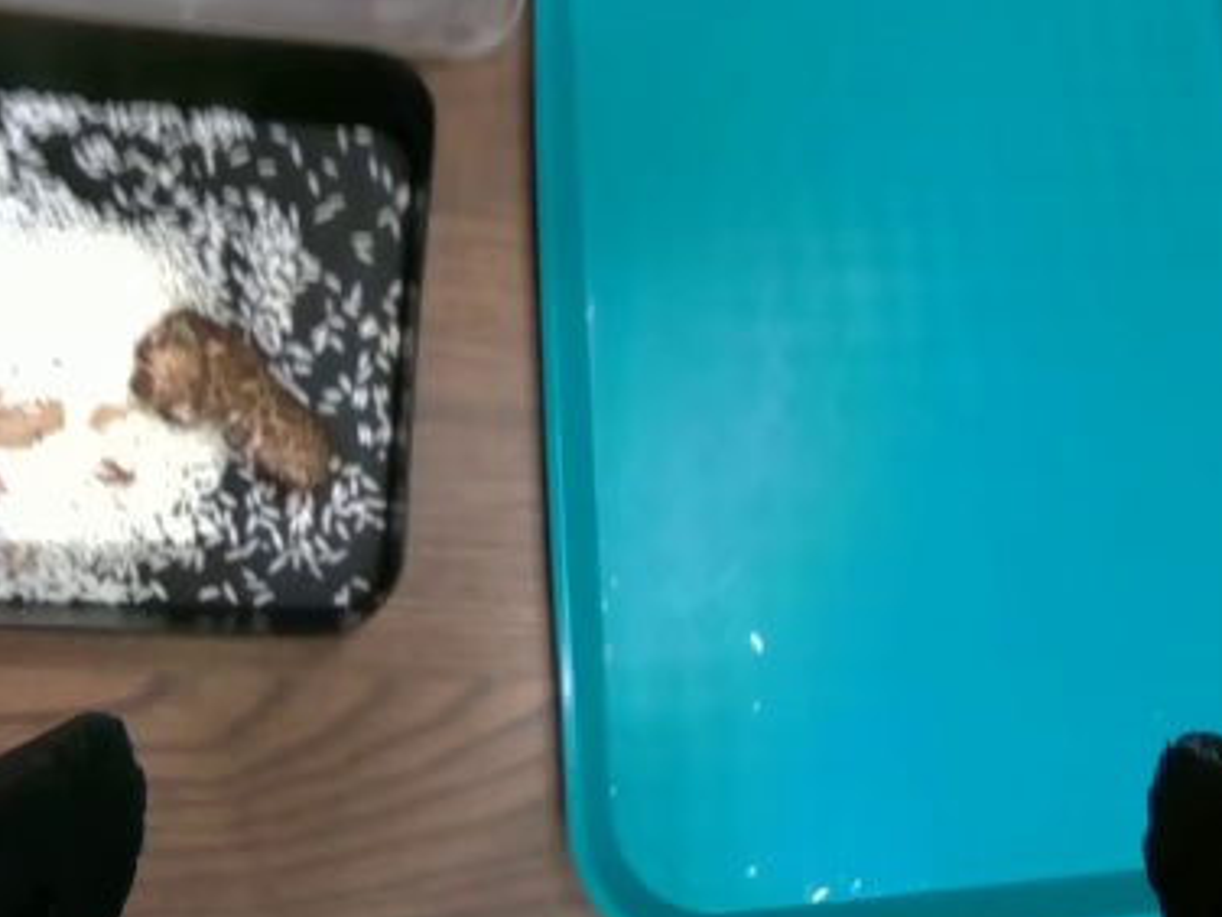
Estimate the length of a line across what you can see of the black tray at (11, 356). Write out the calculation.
Physical span ≈ 18.9 cm
Opposite edges: (3, 621), (22, 17)
Apparent span = sqrt((22 - 3)^2 + (621 - 17)^2) = 604 px
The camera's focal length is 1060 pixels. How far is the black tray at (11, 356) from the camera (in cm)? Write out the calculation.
Depth = focal length * physical span / apparent span = 1060 * 18.9 / 604 = 33.2 cm
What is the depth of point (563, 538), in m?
0.339
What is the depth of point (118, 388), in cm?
33.6
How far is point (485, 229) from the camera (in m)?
0.371
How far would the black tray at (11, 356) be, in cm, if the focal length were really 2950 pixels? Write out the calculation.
Depth = focal length * physical span / apparent span = 2950 * 18.9 / 604 = 92.3 cm
